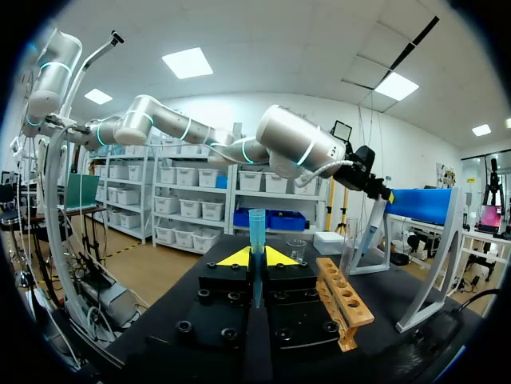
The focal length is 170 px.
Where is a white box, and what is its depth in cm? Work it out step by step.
Pixel: (249, 179)
Opposite edges: (239, 181), (260, 181)
Apparent size = 260 - 239 = 21 px
True size ≈ 25.1 cm
Distance = focal length * true size / apparent size = 170 * 25.1 / 21 = 203.2 cm
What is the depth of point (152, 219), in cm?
210.5
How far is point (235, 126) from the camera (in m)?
2.006
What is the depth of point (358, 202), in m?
2.363
